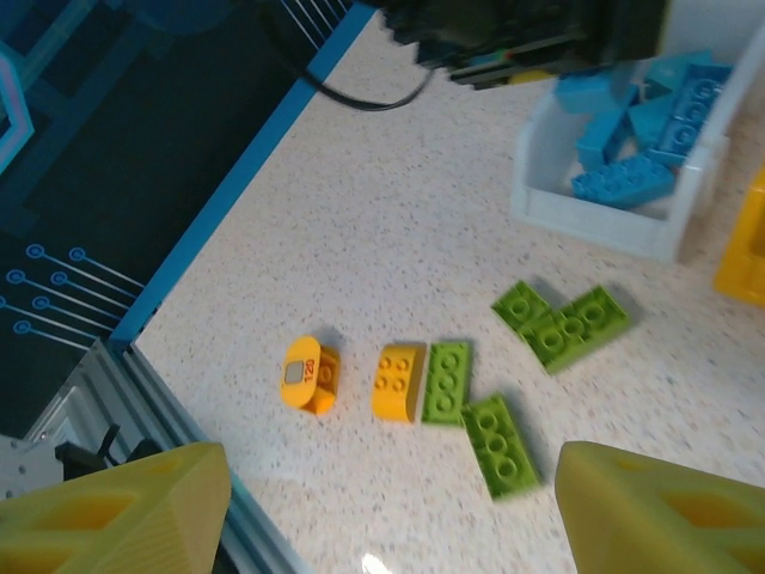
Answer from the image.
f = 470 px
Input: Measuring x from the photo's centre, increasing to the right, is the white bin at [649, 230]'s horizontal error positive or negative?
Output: positive
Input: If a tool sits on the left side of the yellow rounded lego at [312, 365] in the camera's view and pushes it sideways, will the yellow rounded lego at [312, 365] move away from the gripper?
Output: no
